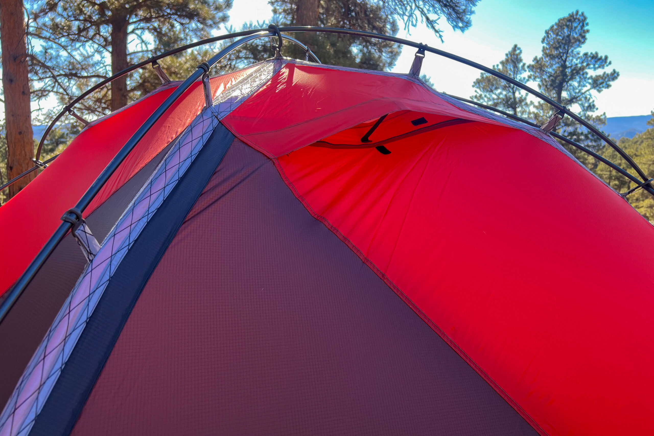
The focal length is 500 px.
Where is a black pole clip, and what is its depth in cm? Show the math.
Pixel: (82, 233)
Endpoints: (69, 209), (94, 257)
Size in pixels = √((94 - 69)² + (257 - 209)²) = 54 px
Real size ≈ 8.0 cm
Distance from the camera = focal length · real size / size in pixels = 500 · 8.0 / 54 = 74.1 cm
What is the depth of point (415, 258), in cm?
93.8
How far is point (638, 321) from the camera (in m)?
0.846
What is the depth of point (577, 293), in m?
0.860
